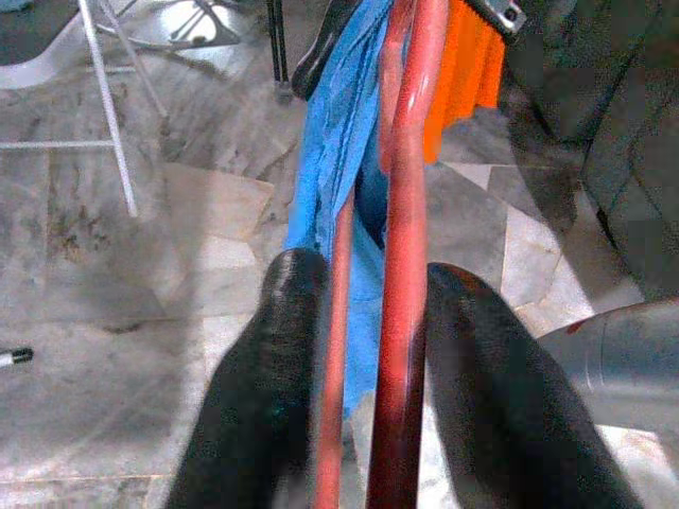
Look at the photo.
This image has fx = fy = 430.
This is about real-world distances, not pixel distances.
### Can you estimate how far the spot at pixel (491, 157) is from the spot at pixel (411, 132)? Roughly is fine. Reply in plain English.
A string stretched from the spot at pixel (411, 132) to the spot at pixel (491, 157) would measure 1.16m.

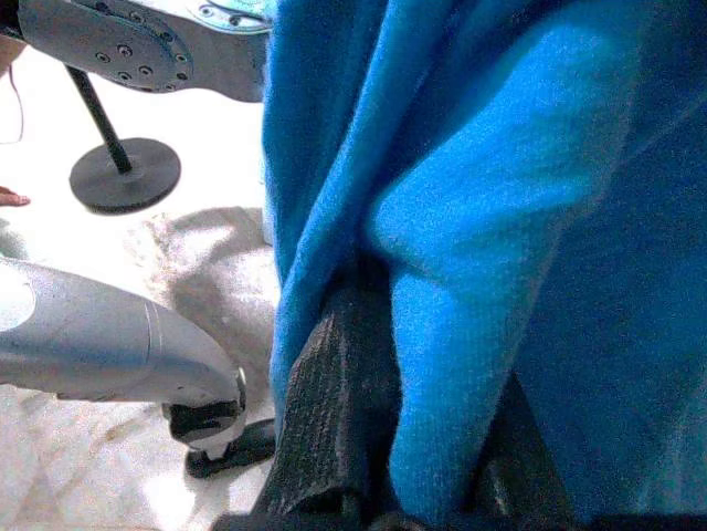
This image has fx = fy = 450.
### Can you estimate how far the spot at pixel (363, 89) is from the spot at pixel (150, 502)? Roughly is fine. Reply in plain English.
A string stretched from the spot at pixel (150, 502) to the spot at pixel (363, 89) would measure 0.90m.

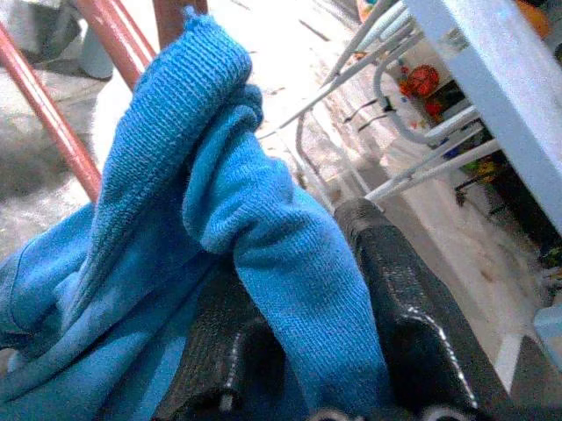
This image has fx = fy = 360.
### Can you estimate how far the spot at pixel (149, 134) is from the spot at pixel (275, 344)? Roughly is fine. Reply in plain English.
A string stretched from the spot at pixel (275, 344) to the spot at pixel (149, 134) would measure 0.04m.

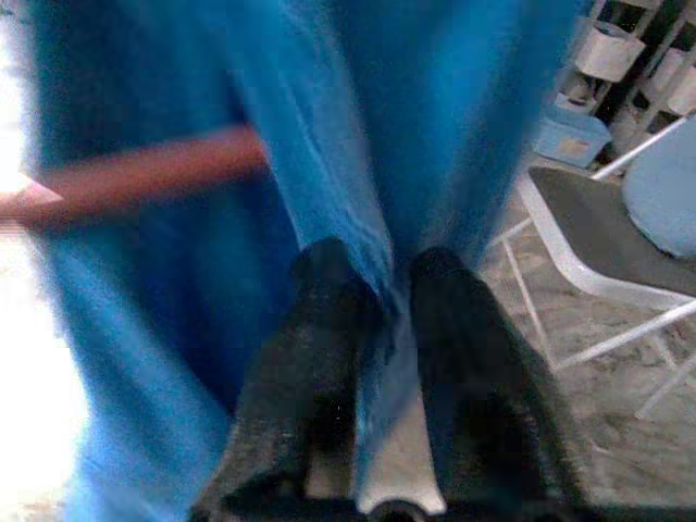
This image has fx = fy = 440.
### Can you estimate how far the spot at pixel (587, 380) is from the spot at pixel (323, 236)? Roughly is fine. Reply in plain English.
A string stretched from the spot at pixel (323, 236) to the spot at pixel (587, 380) would measure 1.16m.

